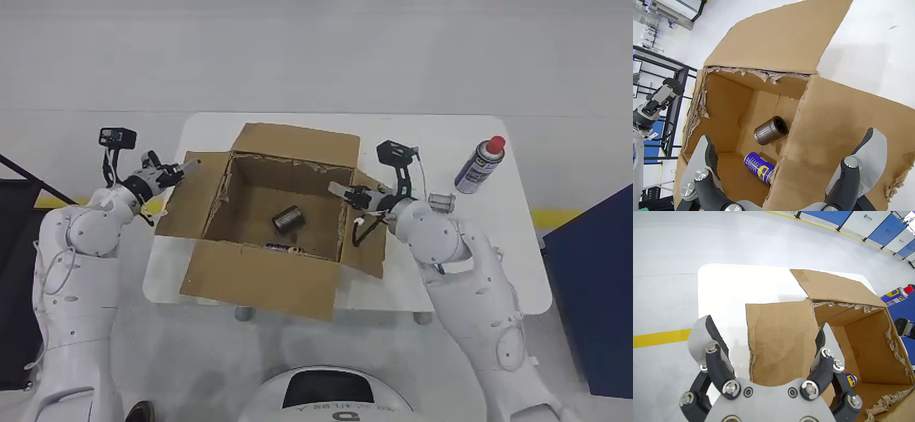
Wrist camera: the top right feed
Jaw opening for the cylinder at [770, 130] in centimeters? Number only. 5
Is it the box at [726, 101] or the cylinder at [770, 130] that's closer to the camera? cylinder
What's your best estimate of how long the cylinder at [770, 130] is in centimeters? Number only. 9
